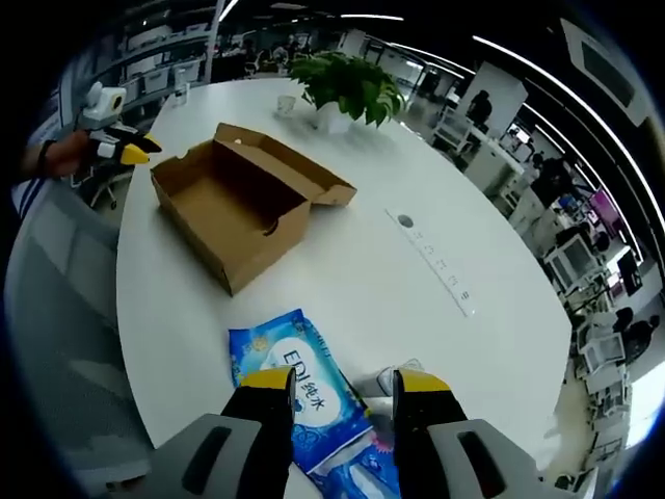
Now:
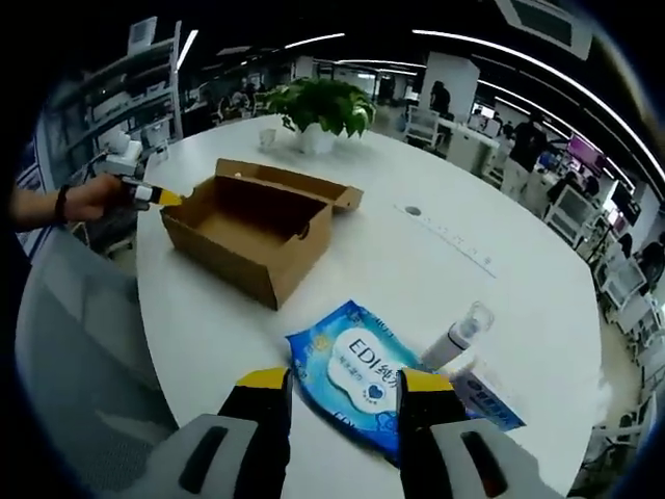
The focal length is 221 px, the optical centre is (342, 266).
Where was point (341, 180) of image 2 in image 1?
[341, 170]
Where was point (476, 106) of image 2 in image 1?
[513, 127]
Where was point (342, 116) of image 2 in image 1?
[364, 102]
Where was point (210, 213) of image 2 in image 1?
[200, 177]
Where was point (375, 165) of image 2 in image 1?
[385, 160]
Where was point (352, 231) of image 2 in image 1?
[333, 229]
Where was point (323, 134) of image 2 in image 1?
[340, 115]
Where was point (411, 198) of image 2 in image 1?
[409, 206]
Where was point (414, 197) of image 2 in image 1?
[412, 205]
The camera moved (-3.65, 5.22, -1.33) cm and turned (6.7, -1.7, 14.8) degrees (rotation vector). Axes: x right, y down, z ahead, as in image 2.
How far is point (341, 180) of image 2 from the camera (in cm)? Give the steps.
Same point in image 1: (341, 170)
Lens distortion: too large to triangulate
Depth ≈ 57.9 cm
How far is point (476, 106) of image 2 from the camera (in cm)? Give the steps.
Same point in image 1: (513, 127)
Lens distortion: too large to triangulate
Depth ≈ 361.9 cm
